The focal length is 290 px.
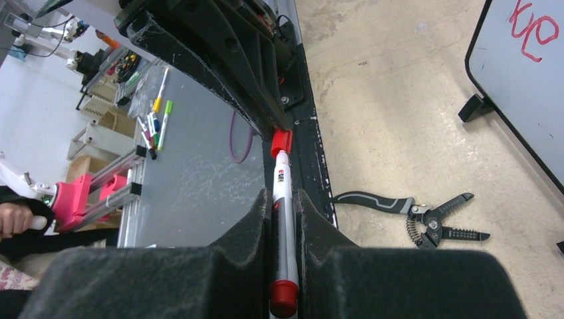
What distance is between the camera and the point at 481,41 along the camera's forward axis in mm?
275

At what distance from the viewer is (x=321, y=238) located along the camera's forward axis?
0.086 metres

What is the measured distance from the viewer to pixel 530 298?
0.809 feet

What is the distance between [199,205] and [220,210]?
6.5cm

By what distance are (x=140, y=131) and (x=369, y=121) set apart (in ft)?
2.299

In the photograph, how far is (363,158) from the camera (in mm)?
385

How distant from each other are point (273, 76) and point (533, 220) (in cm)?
26.8

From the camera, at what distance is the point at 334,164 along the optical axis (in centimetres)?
40.9

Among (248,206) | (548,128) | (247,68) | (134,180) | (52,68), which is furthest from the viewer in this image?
(52,68)

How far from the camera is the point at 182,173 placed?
0.635m

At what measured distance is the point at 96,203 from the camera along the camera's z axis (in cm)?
81.8

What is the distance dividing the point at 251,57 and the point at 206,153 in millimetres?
408

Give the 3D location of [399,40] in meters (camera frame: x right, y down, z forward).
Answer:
(0.159, -0.175, 0.408)

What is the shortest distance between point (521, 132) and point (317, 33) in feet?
1.194

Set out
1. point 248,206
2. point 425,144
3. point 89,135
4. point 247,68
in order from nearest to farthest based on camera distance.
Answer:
point 247,68, point 425,144, point 248,206, point 89,135

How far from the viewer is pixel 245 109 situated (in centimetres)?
21.7

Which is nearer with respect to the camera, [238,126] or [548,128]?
[548,128]

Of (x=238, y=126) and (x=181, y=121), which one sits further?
(x=181, y=121)

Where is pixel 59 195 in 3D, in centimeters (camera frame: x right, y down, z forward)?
(-68.5, 9.5, 85.8)

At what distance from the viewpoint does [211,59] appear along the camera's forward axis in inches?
7.87

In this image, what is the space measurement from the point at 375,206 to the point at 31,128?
2896 mm

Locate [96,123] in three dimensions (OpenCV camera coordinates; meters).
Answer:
(-1.683, -0.354, 2.526)
